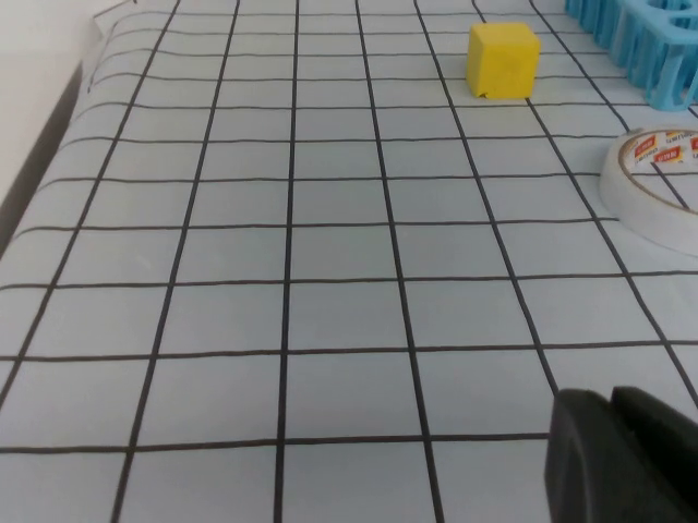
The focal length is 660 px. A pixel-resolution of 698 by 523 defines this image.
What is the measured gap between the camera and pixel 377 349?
0.261 m

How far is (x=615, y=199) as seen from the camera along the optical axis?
1.089ft

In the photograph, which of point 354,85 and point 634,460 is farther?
point 354,85

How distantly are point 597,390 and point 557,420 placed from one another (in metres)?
0.148

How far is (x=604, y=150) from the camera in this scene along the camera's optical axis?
0.387 m

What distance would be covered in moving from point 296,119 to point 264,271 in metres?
0.150

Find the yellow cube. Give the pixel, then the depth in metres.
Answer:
(503, 61), 0.419 metres

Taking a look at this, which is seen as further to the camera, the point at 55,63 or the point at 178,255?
the point at 55,63

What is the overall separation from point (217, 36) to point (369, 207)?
256mm

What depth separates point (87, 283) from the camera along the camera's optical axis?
28.7cm

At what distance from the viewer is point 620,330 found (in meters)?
0.272

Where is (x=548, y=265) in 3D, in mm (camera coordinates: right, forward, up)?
(91, 304, 1)

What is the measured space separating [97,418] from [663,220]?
0.257m

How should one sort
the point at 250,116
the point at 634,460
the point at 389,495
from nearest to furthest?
1. the point at 634,460
2. the point at 389,495
3. the point at 250,116

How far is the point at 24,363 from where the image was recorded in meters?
0.251

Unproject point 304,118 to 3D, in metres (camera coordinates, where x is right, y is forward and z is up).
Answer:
(-0.028, 0.415, 0.094)

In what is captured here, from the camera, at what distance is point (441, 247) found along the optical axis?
0.313 metres

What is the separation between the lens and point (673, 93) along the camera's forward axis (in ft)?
1.372
